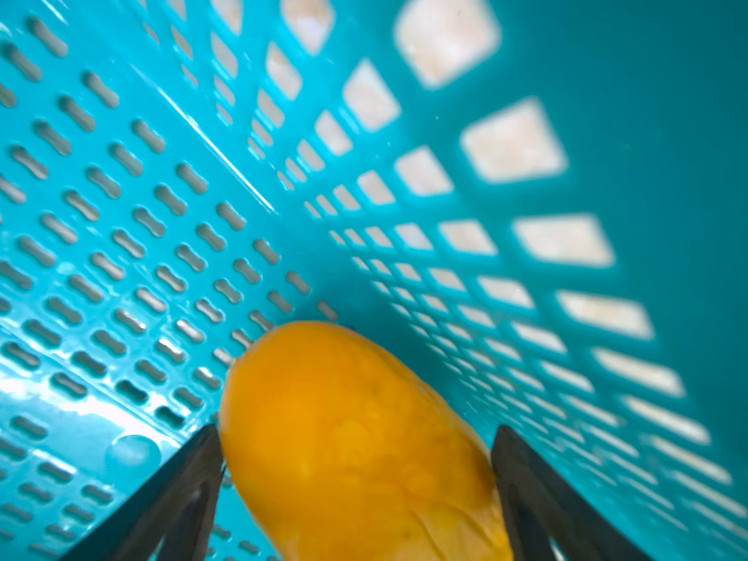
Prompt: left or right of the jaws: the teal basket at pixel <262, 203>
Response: Left

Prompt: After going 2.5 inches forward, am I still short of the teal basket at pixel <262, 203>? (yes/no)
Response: No

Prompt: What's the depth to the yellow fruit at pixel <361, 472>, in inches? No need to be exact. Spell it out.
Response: Three inches

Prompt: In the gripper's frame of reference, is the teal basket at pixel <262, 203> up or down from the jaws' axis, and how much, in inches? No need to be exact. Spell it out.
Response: Up: two inches

